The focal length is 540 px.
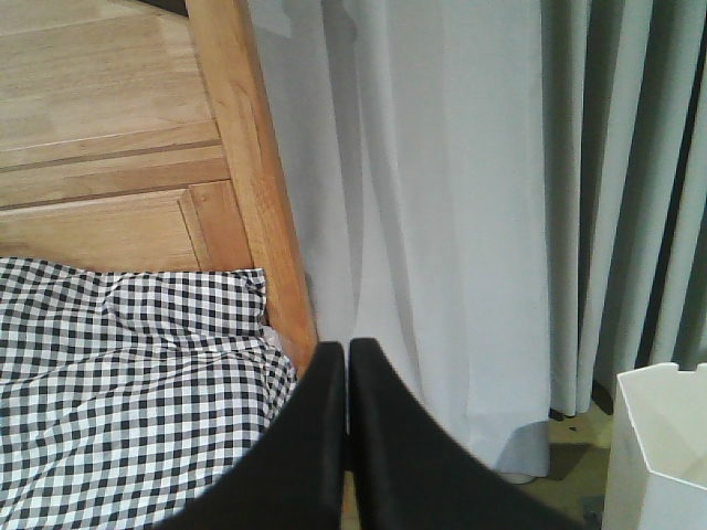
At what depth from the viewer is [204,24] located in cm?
67.7

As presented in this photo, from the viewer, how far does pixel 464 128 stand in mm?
833

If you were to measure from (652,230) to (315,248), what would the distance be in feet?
2.003

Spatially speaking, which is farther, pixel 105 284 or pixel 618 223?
pixel 618 223

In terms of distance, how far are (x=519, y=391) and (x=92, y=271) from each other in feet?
2.486

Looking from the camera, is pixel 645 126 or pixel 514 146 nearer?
pixel 514 146

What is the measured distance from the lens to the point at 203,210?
2.637 ft

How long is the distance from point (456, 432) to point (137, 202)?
68.6cm

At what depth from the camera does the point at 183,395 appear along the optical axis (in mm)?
612

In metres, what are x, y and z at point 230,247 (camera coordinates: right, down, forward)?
(-0.167, 0.010, 0.832)

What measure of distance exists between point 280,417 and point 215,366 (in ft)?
2.173

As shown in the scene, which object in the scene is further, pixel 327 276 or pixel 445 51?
pixel 327 276

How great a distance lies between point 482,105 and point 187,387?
56.4 centimetres

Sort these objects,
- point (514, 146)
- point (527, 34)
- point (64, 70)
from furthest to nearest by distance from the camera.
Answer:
point (514, 146)
point (527, 34)
point (64, 70)

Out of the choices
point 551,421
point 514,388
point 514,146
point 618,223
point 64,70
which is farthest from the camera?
point 551,421

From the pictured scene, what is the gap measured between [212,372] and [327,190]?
14.01 inches

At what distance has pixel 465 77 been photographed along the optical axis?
804 mm

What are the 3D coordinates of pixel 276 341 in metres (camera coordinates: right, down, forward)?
(-0.101, 0.159, 0.868)

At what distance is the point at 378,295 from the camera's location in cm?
95.1

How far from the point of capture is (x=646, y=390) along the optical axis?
737 millimetres

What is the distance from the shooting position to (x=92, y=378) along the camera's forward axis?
2.332 ft

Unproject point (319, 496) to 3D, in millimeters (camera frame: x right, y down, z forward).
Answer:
(-2, 30, 64)

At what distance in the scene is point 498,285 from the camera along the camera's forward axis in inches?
36.35
